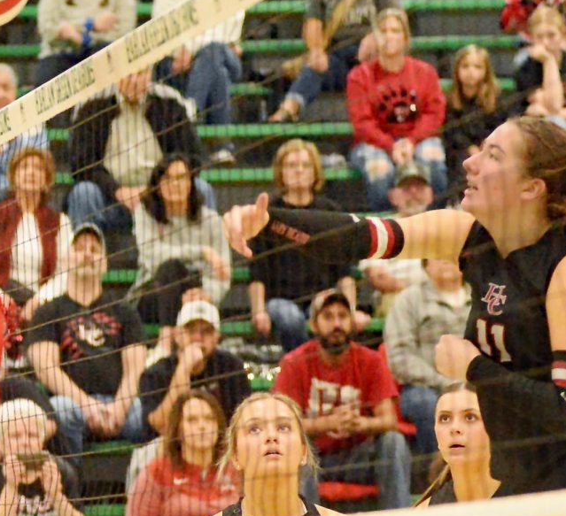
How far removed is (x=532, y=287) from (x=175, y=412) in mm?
6040

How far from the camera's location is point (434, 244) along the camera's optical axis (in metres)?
9.70

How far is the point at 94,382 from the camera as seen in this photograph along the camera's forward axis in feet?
53.0

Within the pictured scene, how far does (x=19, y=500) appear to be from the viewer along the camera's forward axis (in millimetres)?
15115

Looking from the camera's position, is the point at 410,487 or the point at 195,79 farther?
the point at 195,79

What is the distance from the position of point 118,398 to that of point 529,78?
6.19 metres

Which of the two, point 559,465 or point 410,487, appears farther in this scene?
point 410,487

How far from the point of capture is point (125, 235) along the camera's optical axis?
19203 millimetres

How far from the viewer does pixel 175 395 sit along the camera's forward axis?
15.1 m

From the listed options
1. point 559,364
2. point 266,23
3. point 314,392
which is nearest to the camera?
point 559,364

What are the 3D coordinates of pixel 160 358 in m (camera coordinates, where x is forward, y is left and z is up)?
(15.90, 0.57, -0.47)

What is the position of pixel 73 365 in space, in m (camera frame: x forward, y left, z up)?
(16.09, 0.99, -0.50)

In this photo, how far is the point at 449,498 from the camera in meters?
11.4

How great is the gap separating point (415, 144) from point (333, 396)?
4.52 meters

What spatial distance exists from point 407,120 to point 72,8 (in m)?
5.52

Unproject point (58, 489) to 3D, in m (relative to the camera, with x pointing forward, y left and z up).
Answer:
(15.76, 1.04, -1.07)

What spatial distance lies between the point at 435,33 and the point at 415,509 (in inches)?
643

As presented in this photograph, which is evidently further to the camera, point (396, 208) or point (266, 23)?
point (396, 208)

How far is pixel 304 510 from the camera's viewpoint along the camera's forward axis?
35.8 feet

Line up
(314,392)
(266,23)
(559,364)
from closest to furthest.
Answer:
(559,364)
(266,23)
(314,392)

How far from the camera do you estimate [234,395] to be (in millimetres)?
15168

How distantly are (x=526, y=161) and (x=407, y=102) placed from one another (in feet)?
32.0

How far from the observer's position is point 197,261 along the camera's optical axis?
1706cm
